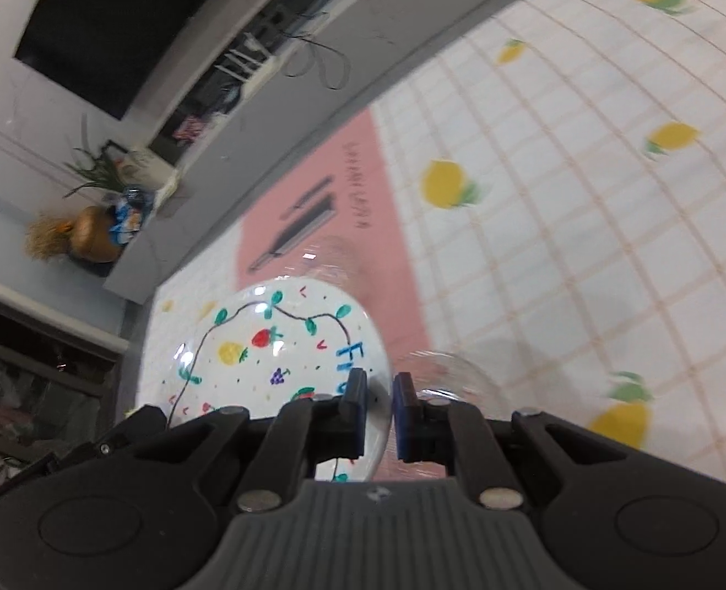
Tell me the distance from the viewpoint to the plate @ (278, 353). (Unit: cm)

19.5 centimetres

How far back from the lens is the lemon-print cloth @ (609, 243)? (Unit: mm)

247 millimetres

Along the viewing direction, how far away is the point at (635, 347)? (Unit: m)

0.212 metres

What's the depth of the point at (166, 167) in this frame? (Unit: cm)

177.6 centimetres

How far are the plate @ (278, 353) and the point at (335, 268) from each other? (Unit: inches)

10.0 inches

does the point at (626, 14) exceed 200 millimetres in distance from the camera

Yes

